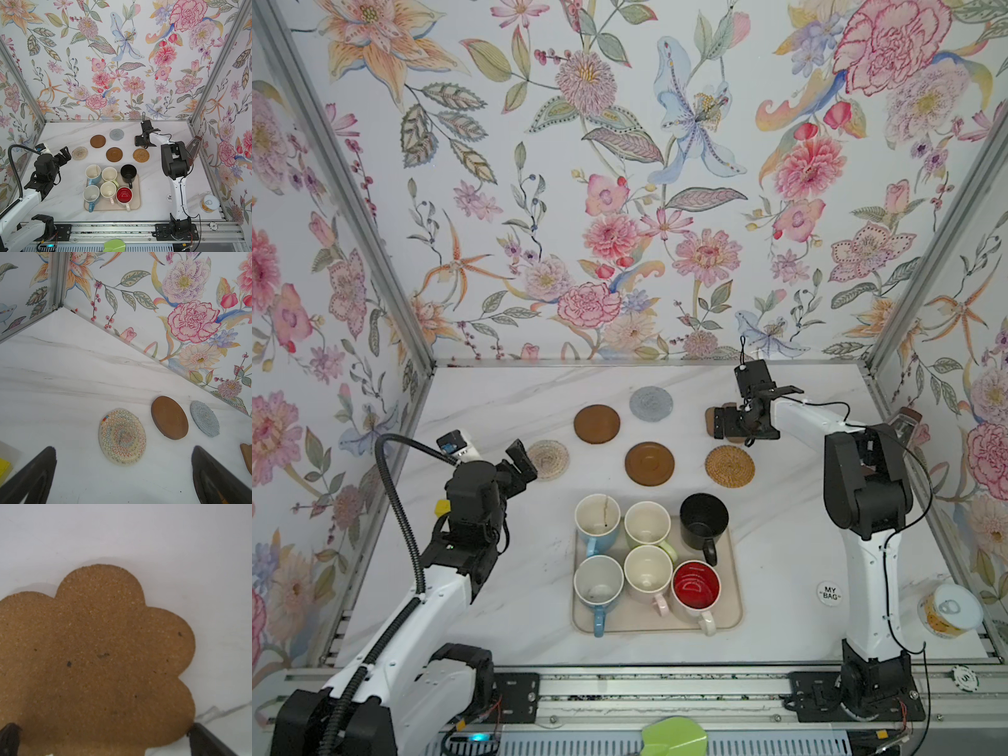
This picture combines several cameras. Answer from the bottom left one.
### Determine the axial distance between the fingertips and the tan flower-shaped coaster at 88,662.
19 mm

